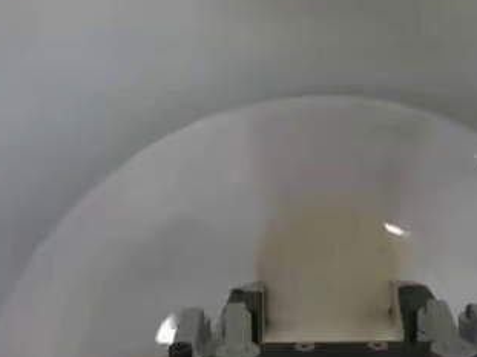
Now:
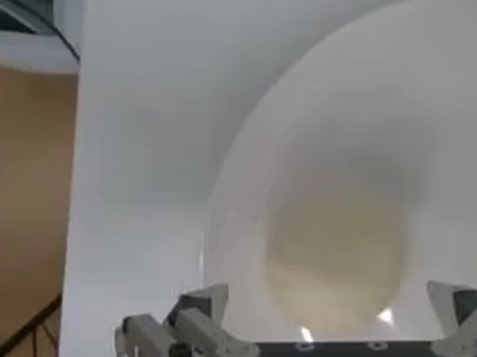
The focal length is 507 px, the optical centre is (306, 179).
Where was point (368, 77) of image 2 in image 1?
[151, 224]
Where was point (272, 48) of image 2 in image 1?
[33, 206]
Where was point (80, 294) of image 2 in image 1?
out of view
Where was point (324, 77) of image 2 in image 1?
[96, 234]
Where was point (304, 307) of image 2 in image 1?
out of view
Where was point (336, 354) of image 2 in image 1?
on the gripper
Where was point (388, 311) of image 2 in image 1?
out of view
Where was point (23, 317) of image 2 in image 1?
out of view
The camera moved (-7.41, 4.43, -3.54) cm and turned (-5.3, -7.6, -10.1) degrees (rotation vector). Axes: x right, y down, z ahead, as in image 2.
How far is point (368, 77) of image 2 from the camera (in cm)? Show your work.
Match in image 1: (151, 224)
Lens distortion: small
Without the rotation = (151, 224) rotated by (5.3, 7.6, 10.1) degrees = (221, 155)
Parallax in x = 221 - 368 = -147 px
Pixels from centre = 221 - 306 = -85 px
Depth = (focal length * move right - pixels from centre * move ahead) / parallax = (507 * (-7.41) - (-85) * (-3.54)) / (-147) = (-3756.87 - 300.9) / (-147) = -4057.77 / (-147) = 27.6 cm
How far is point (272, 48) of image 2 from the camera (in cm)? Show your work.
Match in image 1: (33, 206)
Lens distortion: small
Without the rotation = (33, 206) rotated by (5.3, 7.6, 10.1) degrees = (117, 119)
Parallax in x = 117 - 272 = -155 px
Pixels from centre = 117 - 306 = -189 px
Depth = (focal length * move right - pixels from centre * move ahead) / parallax = (507 * (-7.41) - (-189) * (-3.54)) / (-155) = (-3756.87 - 669.06) / (-155) = -4425.93 / (-155) = 28.6 cm
